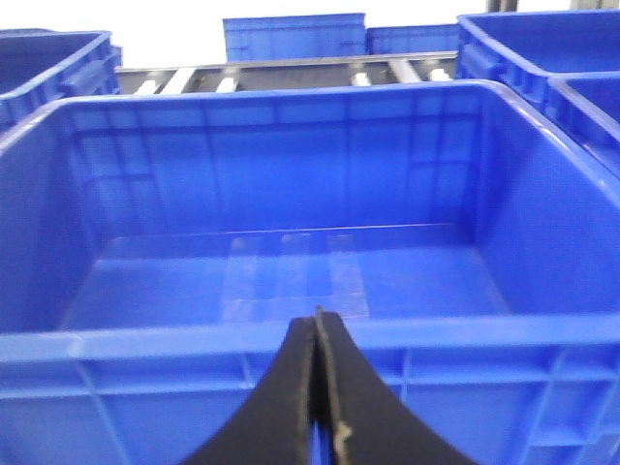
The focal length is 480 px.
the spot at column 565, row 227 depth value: 32 centimeters
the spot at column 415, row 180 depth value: 50 centimeters
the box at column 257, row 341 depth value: 19 centimeters
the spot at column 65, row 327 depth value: 43 centimeters
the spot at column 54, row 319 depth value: 42 centimeters
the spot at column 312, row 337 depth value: 10 centimeters
